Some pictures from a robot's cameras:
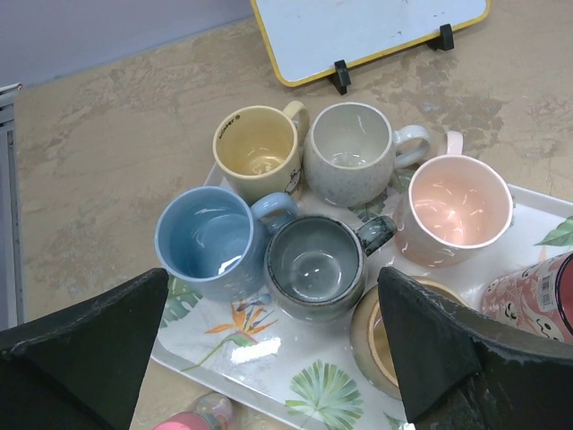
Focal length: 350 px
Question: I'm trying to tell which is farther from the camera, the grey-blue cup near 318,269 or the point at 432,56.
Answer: The point at 432,56.

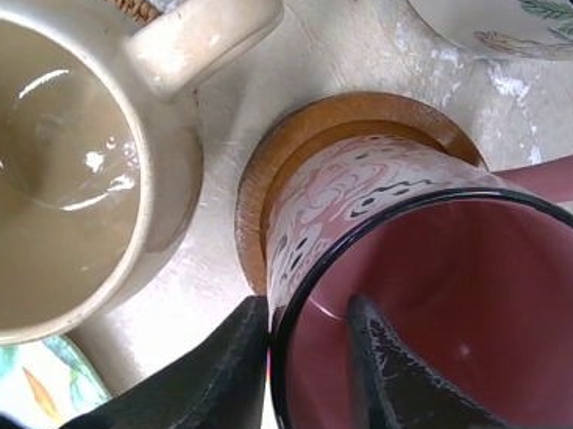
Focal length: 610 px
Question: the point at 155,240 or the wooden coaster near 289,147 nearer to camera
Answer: The point at 155,240.

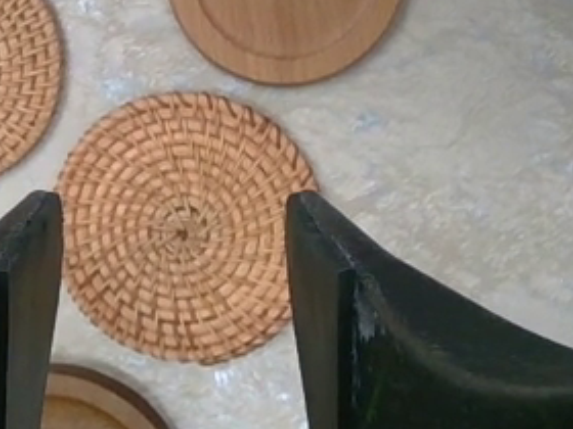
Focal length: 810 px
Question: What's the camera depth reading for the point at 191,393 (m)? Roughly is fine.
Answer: Approx. 0.33 metres.

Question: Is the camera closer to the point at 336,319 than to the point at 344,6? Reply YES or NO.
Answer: YES.

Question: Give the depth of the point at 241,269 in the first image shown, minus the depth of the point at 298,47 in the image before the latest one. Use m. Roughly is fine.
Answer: 0.06 metres.

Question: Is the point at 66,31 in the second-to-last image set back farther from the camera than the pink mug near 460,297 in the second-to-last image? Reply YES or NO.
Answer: NO.

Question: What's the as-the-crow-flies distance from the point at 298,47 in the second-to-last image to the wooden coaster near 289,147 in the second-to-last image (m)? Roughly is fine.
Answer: Approx. 0.04 metres.

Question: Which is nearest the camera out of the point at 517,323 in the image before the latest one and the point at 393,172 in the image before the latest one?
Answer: The point at 393,172 in the image before the latest one.

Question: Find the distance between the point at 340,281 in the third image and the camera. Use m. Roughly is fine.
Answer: Approx. 0.10 metres.

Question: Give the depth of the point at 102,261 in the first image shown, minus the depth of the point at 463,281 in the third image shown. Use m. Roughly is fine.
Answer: 0.08 metres.

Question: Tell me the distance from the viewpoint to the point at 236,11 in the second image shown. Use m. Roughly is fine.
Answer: Approx. 0.16 metres.

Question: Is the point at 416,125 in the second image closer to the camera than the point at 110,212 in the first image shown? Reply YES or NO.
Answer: YES.

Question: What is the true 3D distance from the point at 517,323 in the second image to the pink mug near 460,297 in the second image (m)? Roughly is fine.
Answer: Approx. 0.03 metres.

